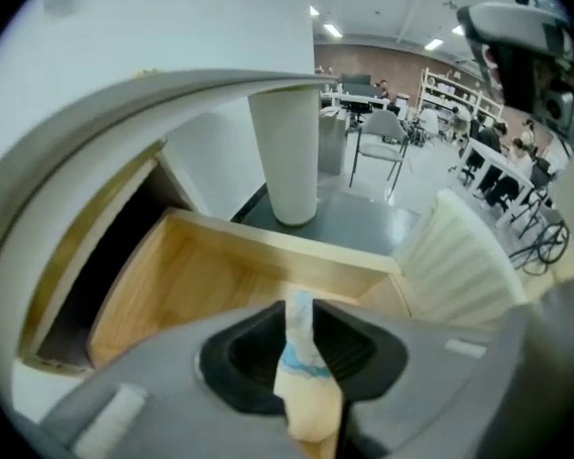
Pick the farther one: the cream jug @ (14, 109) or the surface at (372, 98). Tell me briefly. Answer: There isn't a cream jug in this view.
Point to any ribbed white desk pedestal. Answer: (284, 160)
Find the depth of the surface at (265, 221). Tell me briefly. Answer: The surface at (265, 221) sits 101.6 cm from the camera.
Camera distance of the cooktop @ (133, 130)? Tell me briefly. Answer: I can't find the cooktop in this picture.
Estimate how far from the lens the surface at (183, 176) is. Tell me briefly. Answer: From where the picture was taken, the surface at (183, 176) is about 16.5 cm away.
